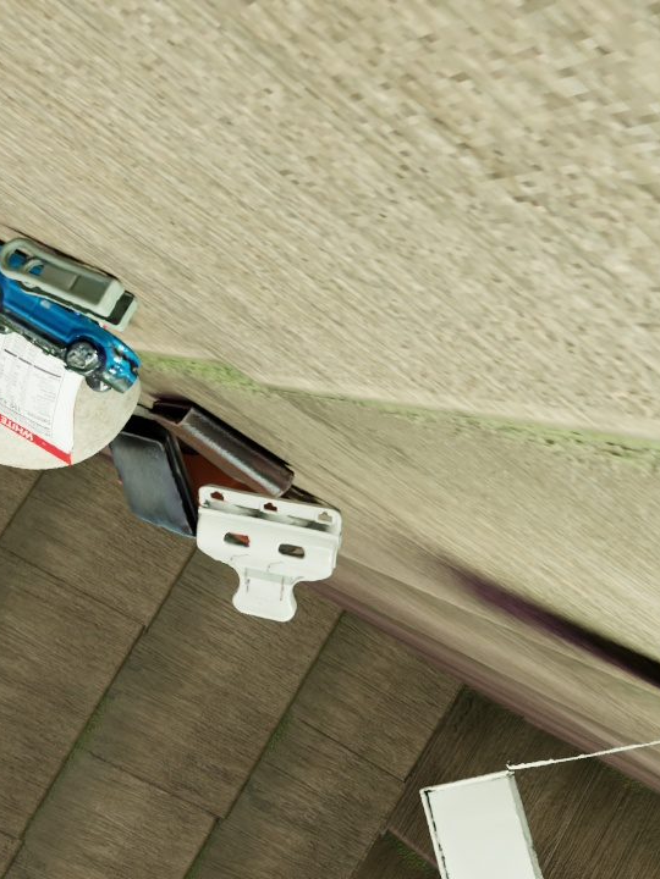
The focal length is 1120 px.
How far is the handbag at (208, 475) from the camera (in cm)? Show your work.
Edges: (124, 449), (275, 465)
Real size ≈ 15.0 cm
Size in pixels = √((275 - 124)² + (465 - 449)²) = 152 px
Distance = focal length × real size / size in pixels = 1120 × 15.0 / 152 = 110.5 cm
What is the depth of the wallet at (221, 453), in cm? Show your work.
Edges: (154, 402), (290, 489)
Real size ≈ 12.5 cm
Size in pixels = √((290 - 154)² + (489 - 402)²) = 161 px
Distance = focal length × real size / size in pixels = 1120 × 12.5 / 161 = 87.0 cm
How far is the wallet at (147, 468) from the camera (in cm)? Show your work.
Edges: (137, 415), (178, 534)
Real size ≈ 11.8 cm
Size in pixels = √((178 - 137)² + (534 - 415)²) = 126 px
Distance = focal length × real size / size in pixels = 1120 × 11.8 / 126 = 104.9 cm
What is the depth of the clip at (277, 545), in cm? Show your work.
Edges: (196, 544), (340, 544)
Real size ≈ 12.8 cm
Size in pixels = 340 - 196 = 144 px
Distance = focal length × real size / size in pixels = 1120 × 12.8 / 144 = 99.6 cm
